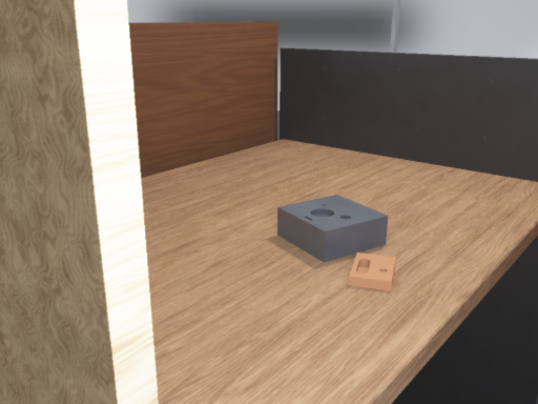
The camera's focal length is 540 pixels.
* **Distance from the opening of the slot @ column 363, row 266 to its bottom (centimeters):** 1
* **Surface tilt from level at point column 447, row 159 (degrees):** 90
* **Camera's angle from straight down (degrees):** 71
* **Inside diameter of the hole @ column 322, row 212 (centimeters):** 3
